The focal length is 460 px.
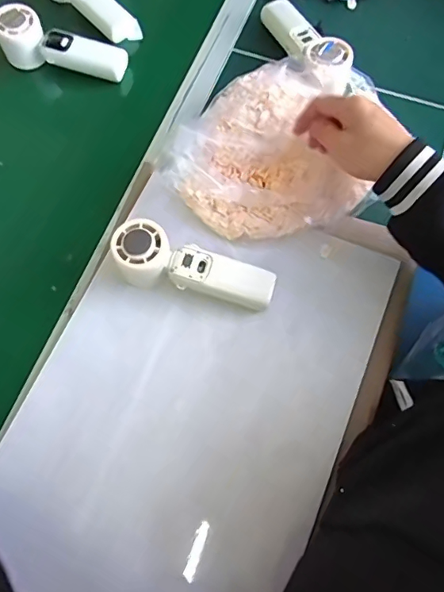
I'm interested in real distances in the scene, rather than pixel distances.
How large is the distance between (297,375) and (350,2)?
520 millimetres

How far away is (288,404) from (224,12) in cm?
54.8

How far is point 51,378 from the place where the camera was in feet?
1.489

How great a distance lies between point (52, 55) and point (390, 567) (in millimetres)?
647

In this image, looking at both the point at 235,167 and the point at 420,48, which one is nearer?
the point at 235,167

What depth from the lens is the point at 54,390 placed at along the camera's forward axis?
17.72 inches

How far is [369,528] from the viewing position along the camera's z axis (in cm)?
26.6

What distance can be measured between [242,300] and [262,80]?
0.891 ft

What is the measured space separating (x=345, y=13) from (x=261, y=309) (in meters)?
0.453

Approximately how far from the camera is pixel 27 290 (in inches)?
20.53

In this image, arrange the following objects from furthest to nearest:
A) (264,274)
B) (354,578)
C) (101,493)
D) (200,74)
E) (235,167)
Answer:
(200,74), (235,167), (264,274), (101,493), (354,578)

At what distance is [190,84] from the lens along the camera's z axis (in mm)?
591

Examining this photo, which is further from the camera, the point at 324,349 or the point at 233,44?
the point at 233,44

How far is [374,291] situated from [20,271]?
1.310 ft

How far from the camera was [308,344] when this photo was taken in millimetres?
484

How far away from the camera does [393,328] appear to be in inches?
19.68

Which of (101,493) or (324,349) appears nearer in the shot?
(101,493)

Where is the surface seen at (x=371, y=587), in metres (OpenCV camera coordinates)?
(0.074, 0.144, 0.229)

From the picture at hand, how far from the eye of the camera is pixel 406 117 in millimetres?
590

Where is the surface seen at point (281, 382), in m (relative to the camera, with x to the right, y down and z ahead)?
(0.061, 0.087, 0.468)

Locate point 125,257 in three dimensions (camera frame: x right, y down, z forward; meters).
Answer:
(-0.094, -0.037, 0.450)

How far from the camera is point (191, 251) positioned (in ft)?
1.535

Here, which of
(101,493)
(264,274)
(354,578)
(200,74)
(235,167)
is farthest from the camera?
(200,74)
